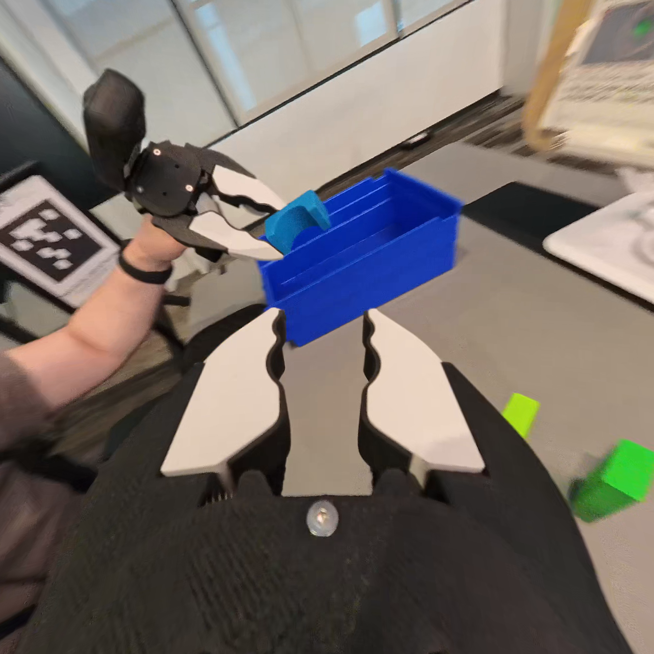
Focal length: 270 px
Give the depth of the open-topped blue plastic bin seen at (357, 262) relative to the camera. Close to 340 mm.
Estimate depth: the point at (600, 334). It's 278 mm away.
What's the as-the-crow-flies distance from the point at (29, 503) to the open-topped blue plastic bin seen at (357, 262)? About 486 mm.
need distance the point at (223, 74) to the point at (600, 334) Best guess: 2914 mm.
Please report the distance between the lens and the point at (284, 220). Somewhere near 283 mm.
